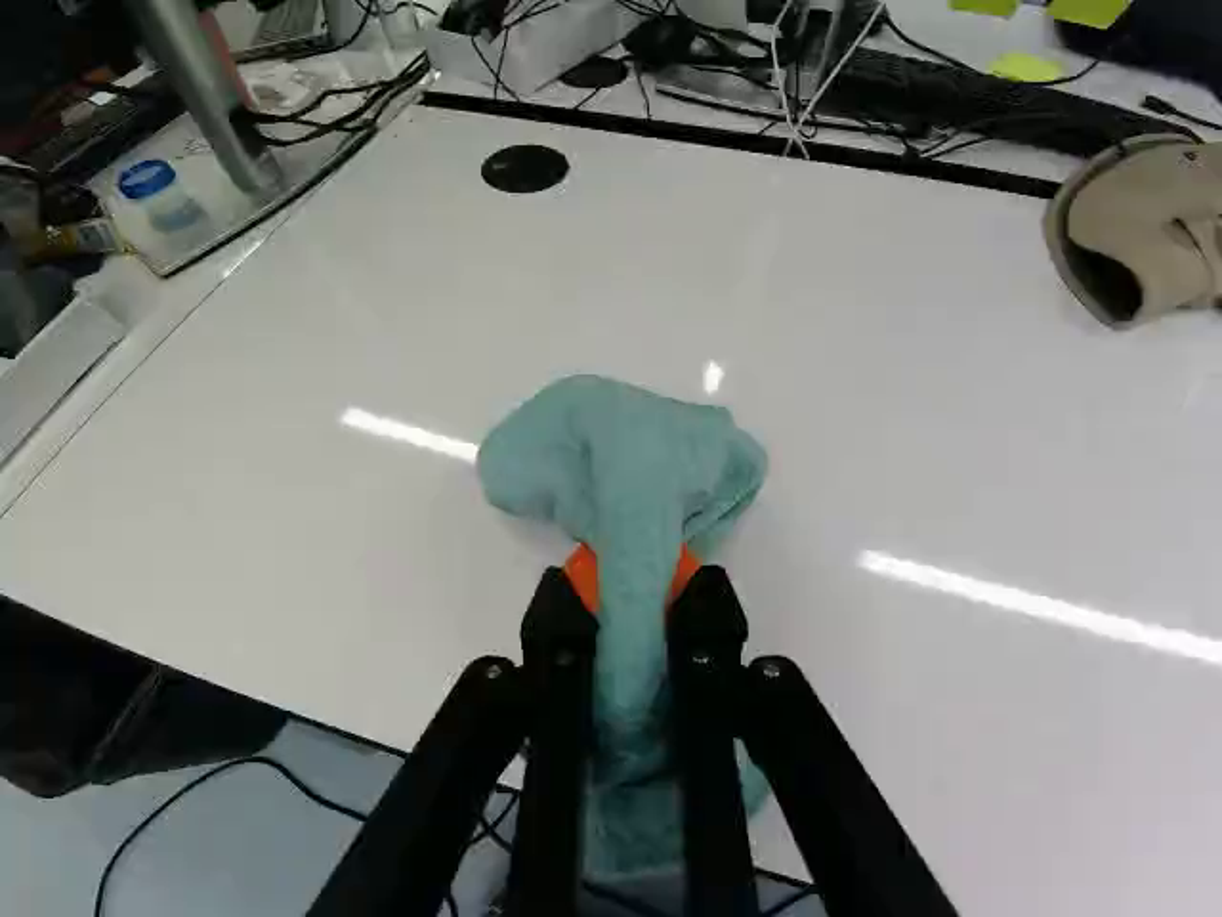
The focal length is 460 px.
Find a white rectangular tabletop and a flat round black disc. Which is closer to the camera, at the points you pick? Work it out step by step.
White rectangular tabletop: at (898, 421), depth ≈ 31.6 cm
Flat round black disc: at (526, 169), depth ≈ 46.6 cm
Comparison: 31.6 < 46.6
Answer: white rectangular tabletop
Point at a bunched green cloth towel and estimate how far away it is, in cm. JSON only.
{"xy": [615, 459], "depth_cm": 15.1}
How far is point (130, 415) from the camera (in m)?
0.32
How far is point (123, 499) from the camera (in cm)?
28.6
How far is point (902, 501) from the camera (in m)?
0.29
